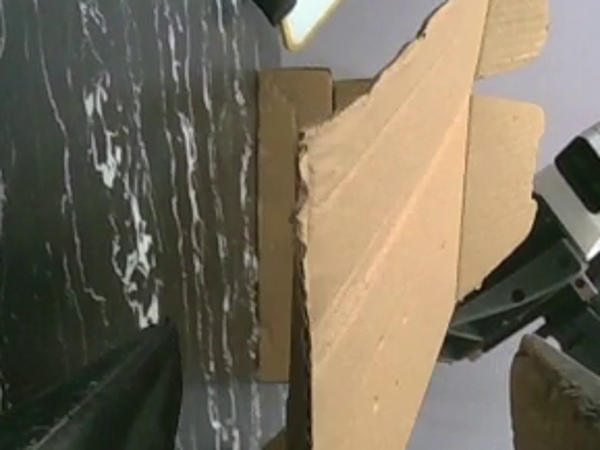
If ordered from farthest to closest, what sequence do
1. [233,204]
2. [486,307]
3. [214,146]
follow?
1. [233,204]
2. [214,146]
3. [486,307]

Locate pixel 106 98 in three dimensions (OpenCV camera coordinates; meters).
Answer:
(-0.076, -0.050, 0.328)

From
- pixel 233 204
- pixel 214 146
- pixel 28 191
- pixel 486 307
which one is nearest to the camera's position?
pixel 28 191

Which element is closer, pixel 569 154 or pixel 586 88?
pixel 569 154

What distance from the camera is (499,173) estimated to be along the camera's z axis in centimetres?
30.1

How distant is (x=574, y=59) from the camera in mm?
862

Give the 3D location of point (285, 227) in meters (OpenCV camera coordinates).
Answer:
(-0.011, 0.002, 0.667)

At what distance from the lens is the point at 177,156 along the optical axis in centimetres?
43.0

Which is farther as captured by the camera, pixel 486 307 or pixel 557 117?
pixel 557 117

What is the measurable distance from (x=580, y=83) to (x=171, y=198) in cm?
59.6

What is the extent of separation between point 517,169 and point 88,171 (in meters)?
0.161

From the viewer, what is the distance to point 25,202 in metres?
0.255

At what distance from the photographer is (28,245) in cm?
25.6

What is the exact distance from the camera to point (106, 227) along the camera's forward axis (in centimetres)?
32.3

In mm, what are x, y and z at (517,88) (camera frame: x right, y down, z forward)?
(237, -148, 874)

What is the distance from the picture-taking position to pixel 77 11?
30.1 cm

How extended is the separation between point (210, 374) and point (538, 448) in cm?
38.4

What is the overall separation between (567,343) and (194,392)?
10.87 inches

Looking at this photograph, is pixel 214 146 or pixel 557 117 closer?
pixel 214 146

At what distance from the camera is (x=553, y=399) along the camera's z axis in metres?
0.114

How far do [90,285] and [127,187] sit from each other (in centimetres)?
5.9

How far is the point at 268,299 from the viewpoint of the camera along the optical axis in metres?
0.661

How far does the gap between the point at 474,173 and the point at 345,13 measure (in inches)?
24.27
